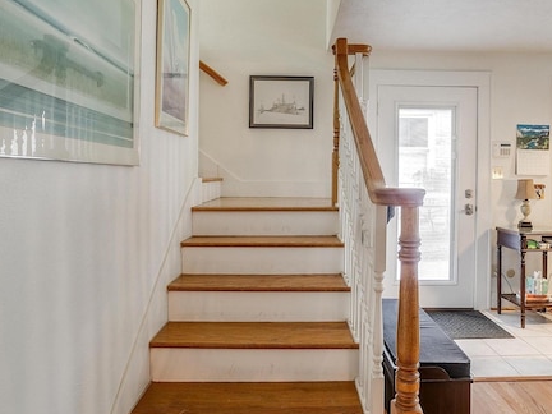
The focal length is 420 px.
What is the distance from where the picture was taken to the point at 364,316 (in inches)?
65.7

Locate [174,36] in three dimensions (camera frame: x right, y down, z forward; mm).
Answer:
(-508, -861, 2089)

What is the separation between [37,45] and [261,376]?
4.94ft

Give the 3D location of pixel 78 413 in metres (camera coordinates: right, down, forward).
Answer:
(-0.58, 0.61, 1.31)

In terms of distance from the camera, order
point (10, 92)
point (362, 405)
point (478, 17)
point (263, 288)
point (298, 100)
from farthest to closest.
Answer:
point (298, 100), point (478, 17), point (263, 288), point (362, 405), point (10, 92)

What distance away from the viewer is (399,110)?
3.87m

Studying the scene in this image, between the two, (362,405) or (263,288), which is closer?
(362,405)

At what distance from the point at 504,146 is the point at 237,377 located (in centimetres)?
337

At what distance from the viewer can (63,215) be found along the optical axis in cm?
117

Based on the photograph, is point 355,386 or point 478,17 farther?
point 478,17

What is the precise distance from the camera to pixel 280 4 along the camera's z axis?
382cm

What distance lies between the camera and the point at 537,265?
3.92m

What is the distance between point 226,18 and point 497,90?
268cm

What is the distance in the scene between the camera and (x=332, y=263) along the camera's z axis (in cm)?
232

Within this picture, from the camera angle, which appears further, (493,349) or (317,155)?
(317,155)

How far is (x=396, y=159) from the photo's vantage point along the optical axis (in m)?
3.88

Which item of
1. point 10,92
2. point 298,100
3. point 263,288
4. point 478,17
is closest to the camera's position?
point 10,92

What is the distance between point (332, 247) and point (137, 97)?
4.13 ft

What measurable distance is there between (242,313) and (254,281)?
17 centimetres

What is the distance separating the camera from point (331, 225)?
257 cm

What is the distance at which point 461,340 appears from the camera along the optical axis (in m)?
3.18

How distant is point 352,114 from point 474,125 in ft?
8.05

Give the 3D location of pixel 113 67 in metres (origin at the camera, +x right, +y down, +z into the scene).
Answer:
(-0.53, -0.46, 1.38)
